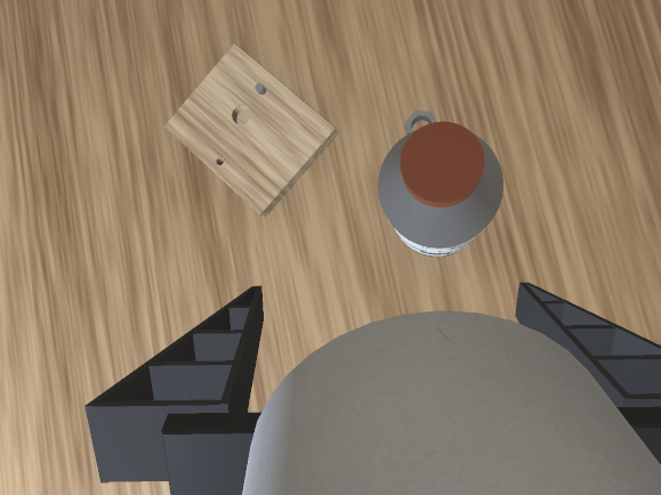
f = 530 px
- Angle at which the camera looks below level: 79°
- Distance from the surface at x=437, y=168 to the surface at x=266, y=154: 18.3 centimeters
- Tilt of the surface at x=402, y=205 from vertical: 25°
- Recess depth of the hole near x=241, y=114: 0.9 centimeters
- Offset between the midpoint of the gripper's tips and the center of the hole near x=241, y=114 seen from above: 16.3 centimeters
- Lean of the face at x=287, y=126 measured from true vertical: 90°
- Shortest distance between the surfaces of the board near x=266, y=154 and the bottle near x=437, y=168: 5.8 centimeters
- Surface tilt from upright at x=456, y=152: 90°
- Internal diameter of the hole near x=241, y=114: 1.4 centimeters
